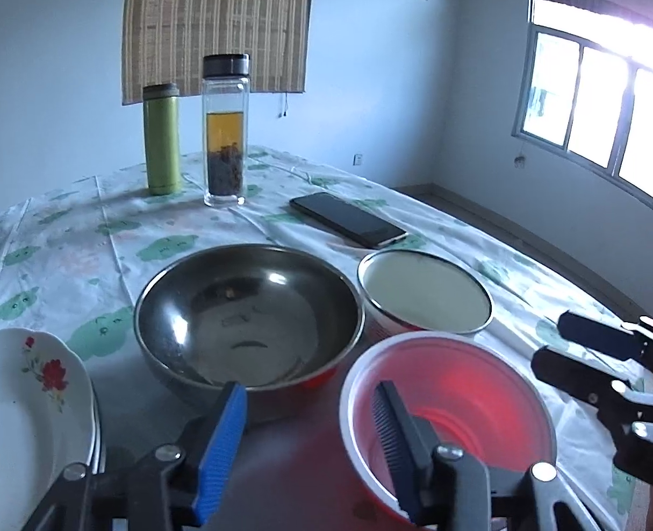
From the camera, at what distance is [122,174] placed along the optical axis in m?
0.592

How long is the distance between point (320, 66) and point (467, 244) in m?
2.065

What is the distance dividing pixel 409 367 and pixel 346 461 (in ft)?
0.205

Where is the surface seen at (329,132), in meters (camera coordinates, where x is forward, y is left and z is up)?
(2.291, -0.032, 0.983)

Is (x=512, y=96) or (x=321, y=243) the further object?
(x=512, y=96)

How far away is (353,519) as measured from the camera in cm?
12.5

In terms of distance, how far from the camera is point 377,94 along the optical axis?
2.395 m

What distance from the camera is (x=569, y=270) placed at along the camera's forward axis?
2425 millimetres

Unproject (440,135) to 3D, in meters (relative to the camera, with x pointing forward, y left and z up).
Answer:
(3.126, -1.198, 1.382)

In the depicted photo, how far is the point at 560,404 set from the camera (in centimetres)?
19.8

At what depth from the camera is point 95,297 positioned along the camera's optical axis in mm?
247

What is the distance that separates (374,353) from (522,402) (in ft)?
0.301

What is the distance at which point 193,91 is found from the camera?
1569mm

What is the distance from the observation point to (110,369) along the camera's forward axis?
18.2 cm

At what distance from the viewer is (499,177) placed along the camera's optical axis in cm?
283.2

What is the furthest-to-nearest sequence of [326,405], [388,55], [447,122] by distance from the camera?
1. [447,122]
2. [388,55]
3. [326,405]

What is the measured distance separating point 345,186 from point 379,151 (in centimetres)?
233.6

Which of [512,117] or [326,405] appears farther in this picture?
[512,117]

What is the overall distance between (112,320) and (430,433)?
243mm

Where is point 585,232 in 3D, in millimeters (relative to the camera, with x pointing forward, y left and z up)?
(2303, -2346, 384)

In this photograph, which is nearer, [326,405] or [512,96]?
[326,405]

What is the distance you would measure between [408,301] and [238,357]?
0.510 feet

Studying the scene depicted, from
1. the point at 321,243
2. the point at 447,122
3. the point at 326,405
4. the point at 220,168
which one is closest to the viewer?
the point at 326,405
